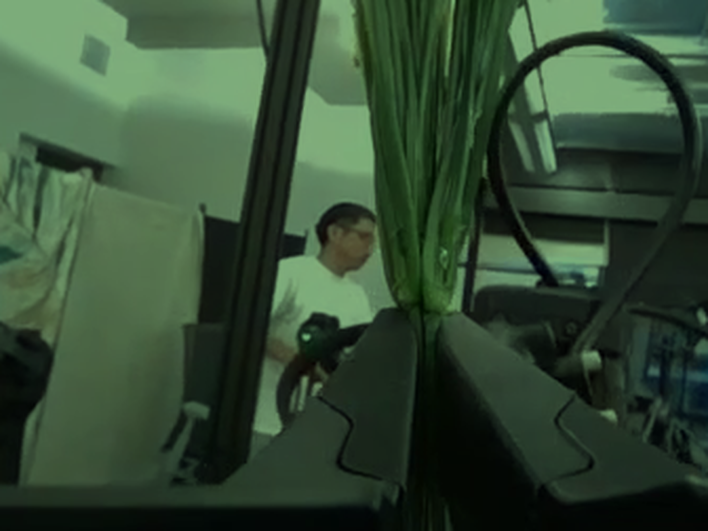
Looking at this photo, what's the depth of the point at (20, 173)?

2.68 m

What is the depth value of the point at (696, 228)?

4.54 m

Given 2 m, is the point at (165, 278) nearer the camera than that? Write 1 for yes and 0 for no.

0

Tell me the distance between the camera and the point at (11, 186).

2.65 m

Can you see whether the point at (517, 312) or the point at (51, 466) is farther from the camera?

the point at (51, 466)

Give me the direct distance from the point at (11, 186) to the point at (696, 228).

4.09 m

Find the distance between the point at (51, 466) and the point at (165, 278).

1.01 m

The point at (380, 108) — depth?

0.11 m

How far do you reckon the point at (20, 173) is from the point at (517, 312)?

2.82 m

